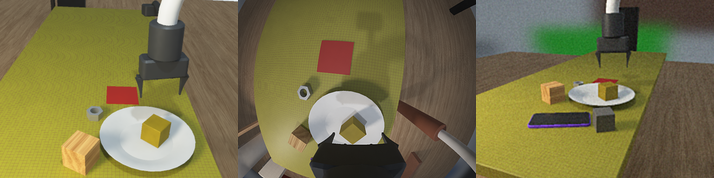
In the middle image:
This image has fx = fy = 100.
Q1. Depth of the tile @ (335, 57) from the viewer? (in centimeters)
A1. ~24.5cm.

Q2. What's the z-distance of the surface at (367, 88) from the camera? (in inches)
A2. ~10.2in.

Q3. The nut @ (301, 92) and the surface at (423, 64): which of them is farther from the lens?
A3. The surface at (423, 64).

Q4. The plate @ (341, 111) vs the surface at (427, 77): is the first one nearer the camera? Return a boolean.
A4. True

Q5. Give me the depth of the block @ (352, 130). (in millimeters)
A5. ~218mm.

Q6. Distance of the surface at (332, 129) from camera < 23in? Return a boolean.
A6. True

